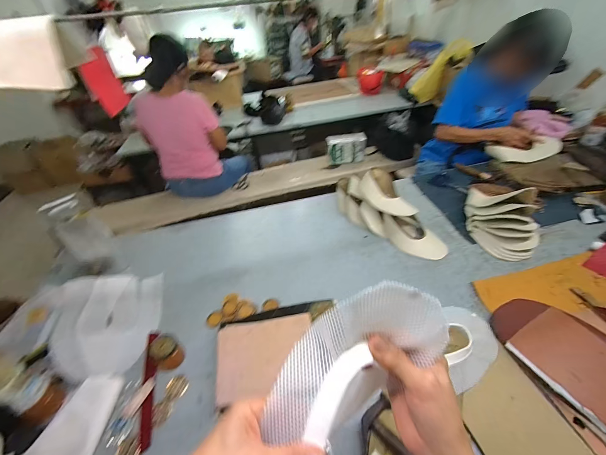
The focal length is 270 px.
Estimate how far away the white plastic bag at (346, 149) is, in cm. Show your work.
Edges: (326, 147), (366, 147)
Physical span ≈ 25.2 cm
Span in the image = 366 - 326 = 40 px
Depth = focal length × physical span / span in the image = 270 × 25.2 / 40 = 170.1 cm
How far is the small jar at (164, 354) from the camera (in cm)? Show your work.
Edges: (147, 354), (185, 354)
Physical span ≈ 8.7 cm
Span in the image = 185 - 147 = 38 px
Depth = focal length × physical span / span in the image = 270 × 8.7 / 38 = 61.8 cm
